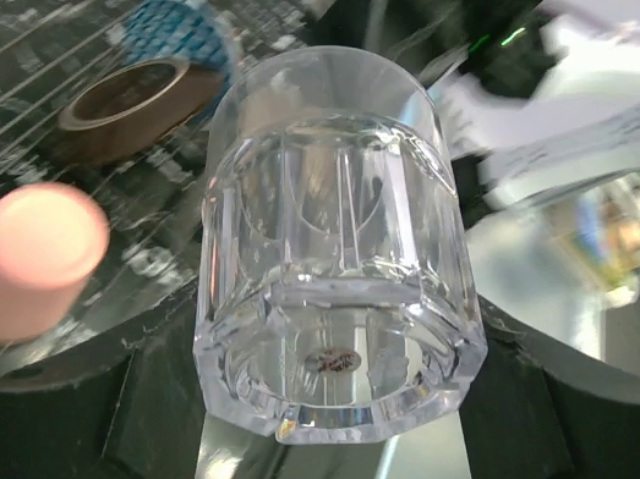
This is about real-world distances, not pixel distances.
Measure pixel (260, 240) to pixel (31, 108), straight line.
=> Straight line: 44.1 centimetres.
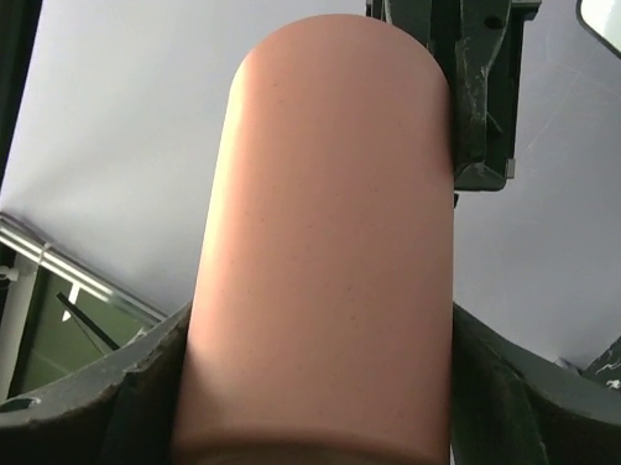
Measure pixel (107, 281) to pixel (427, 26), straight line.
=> Straight line: 79.7 centimetres.
